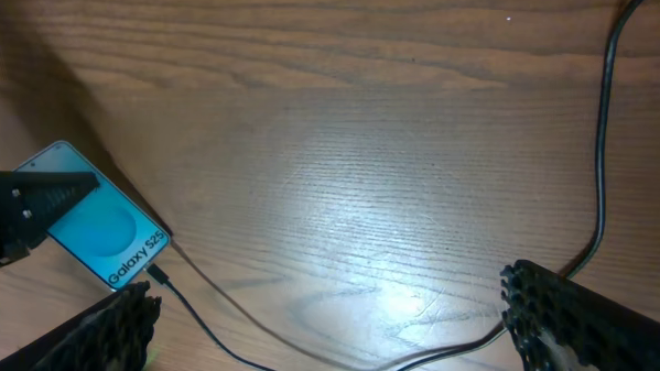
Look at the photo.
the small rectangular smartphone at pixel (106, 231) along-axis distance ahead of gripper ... 21 centimeters
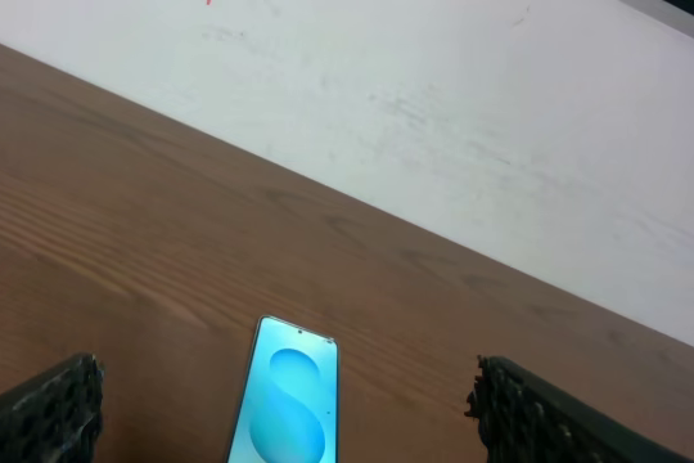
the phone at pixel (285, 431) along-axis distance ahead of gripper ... 11 centimeters
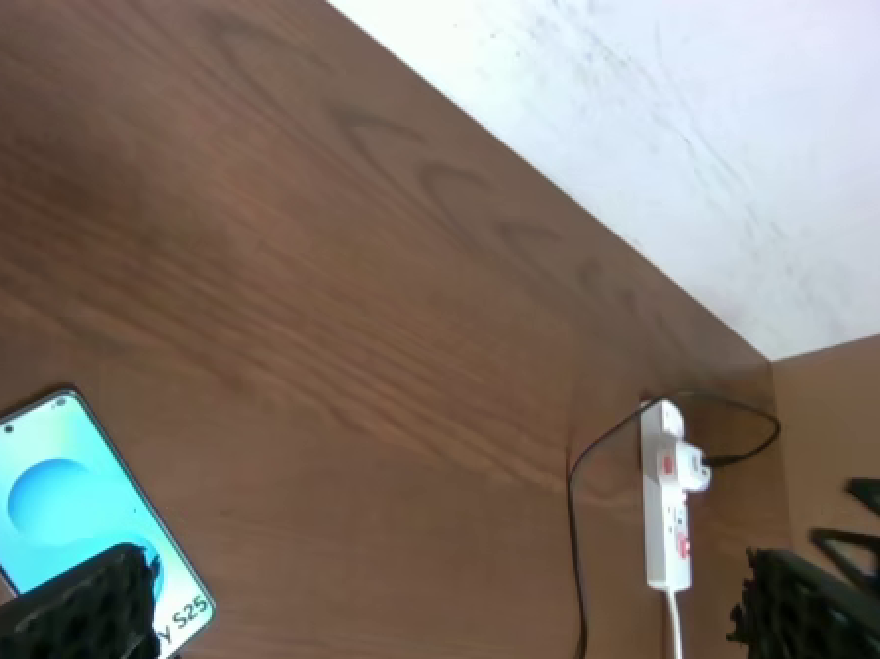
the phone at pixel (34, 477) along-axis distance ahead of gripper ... 18 centimeters
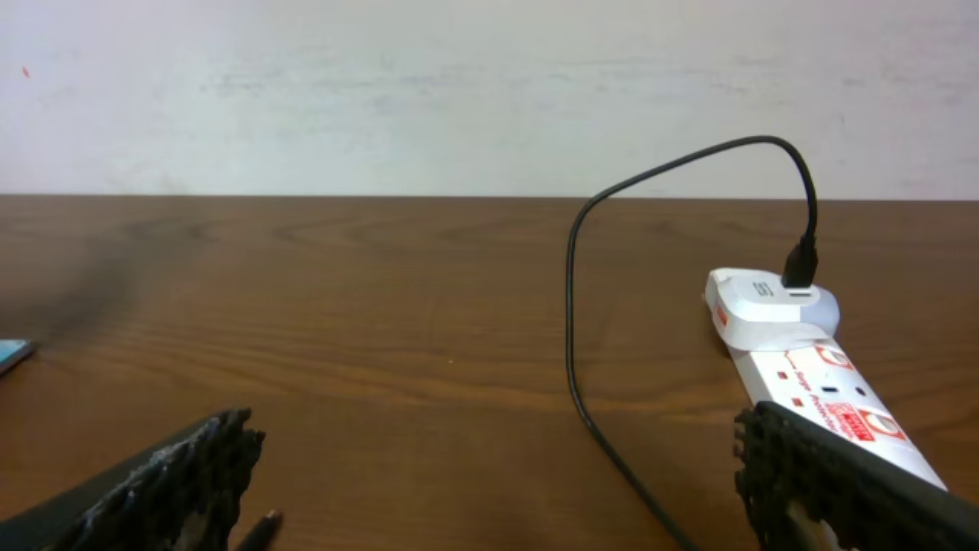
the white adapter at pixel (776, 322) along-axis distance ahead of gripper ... 20 centimeters
